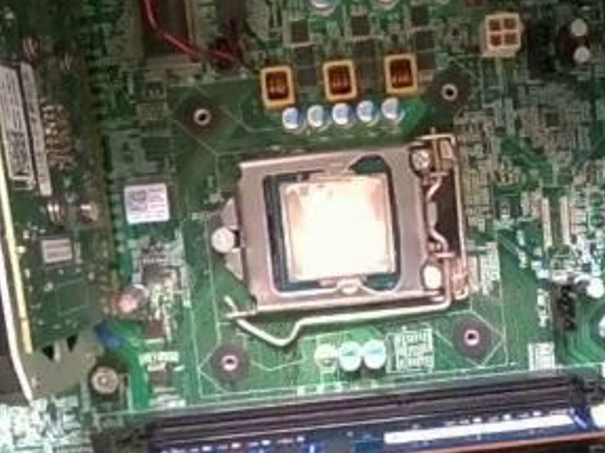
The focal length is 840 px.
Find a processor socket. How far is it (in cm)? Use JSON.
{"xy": [346, 228], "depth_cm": 25.0}
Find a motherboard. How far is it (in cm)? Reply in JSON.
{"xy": [220, 209], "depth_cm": 25.5}
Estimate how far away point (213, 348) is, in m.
0.258
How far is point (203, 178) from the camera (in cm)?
25.4
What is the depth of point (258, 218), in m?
0.250
